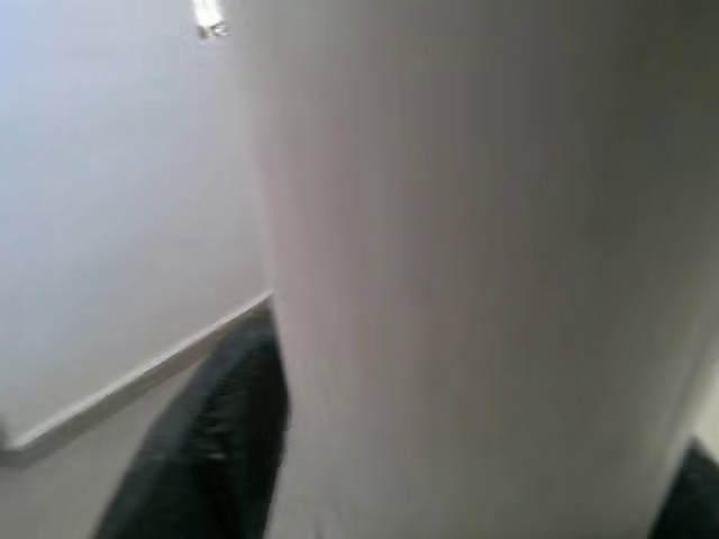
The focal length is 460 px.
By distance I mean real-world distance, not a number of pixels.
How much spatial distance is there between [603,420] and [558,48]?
57 millimetres

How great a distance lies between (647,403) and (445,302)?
0.05 meters

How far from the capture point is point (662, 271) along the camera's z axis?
0.277 ft

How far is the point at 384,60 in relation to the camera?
2.46 inches

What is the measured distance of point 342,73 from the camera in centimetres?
6.9

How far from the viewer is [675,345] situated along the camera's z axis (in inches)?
2.96

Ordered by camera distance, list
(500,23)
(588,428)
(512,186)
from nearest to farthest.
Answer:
(500,23), (588,428), (512,186)

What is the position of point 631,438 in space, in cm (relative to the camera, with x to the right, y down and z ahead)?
(4.2, 2.7, 7.0)

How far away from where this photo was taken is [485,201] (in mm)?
106

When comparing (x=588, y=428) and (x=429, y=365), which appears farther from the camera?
(x=429, y=365)

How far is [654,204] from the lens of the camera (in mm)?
64

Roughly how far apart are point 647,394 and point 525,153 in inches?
1.64

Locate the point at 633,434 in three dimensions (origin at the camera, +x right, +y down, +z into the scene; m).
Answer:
(0.043, 0.026, 0.071)

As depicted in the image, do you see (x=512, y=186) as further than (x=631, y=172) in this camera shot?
Yes

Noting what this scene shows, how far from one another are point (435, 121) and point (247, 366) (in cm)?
5.6

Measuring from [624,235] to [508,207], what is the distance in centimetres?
2.6

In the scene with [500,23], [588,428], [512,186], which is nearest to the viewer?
[500,23]

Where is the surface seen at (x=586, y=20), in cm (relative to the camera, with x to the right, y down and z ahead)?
(2.6, -2.8, 5.2)

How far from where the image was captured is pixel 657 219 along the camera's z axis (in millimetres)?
71

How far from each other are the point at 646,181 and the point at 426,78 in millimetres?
33

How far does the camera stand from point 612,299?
105 mm

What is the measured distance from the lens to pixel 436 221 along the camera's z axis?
114mm
